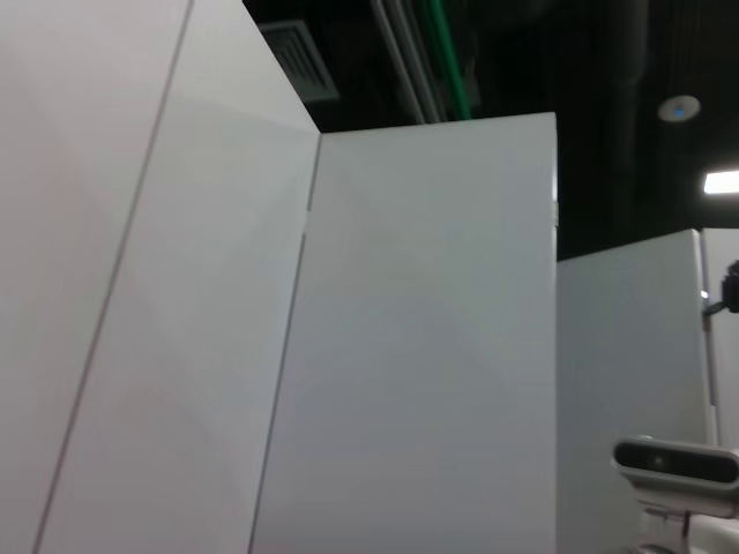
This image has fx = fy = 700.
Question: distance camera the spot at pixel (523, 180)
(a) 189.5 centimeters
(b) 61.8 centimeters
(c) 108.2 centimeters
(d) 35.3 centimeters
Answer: c

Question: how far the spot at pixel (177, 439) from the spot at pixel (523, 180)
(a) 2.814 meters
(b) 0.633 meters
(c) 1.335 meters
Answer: b

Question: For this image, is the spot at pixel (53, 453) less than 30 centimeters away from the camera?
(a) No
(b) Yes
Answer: a

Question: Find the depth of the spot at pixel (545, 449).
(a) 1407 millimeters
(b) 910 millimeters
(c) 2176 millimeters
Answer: b

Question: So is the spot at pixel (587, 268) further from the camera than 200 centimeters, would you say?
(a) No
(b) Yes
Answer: a

